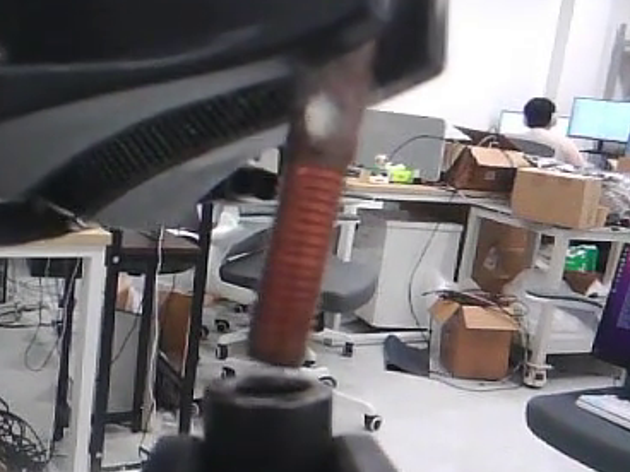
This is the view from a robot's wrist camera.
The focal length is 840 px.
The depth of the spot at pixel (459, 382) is 133 inches.
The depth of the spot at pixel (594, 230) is 129 inches.
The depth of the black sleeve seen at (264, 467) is 4 inches.
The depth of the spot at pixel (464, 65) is 211 inches.
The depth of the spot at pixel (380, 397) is 122 inches.
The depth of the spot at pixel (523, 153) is 149 inches.
